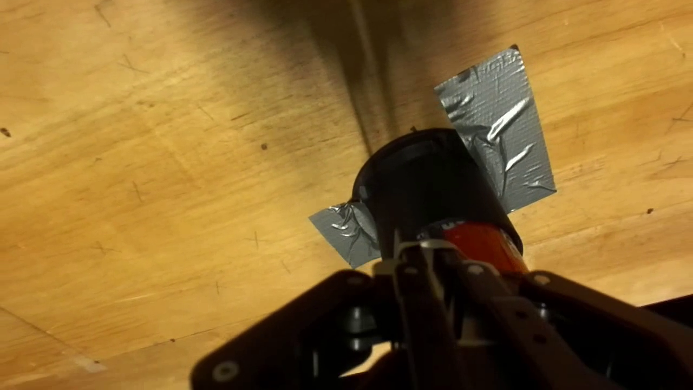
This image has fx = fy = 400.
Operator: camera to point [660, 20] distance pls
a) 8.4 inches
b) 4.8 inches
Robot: a
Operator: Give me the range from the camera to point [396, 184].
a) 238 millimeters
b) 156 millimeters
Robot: a
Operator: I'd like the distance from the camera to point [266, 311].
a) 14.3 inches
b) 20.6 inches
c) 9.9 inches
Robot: a
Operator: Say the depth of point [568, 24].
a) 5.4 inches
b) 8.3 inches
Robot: b
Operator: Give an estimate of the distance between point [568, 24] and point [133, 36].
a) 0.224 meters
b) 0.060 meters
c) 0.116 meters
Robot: a
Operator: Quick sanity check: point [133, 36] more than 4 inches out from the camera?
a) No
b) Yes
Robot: b
